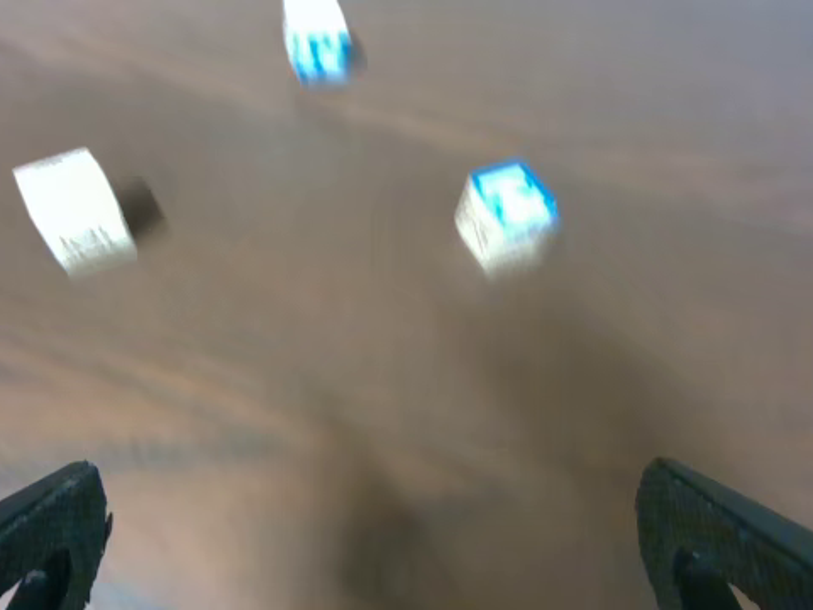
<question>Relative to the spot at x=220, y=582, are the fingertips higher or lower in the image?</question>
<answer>Higher</answer>
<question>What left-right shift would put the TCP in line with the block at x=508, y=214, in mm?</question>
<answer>Right: 61 millimetres</answer>
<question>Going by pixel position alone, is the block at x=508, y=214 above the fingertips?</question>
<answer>Yes</answer>
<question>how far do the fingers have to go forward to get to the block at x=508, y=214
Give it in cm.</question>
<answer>15.7 centimetres</answer>
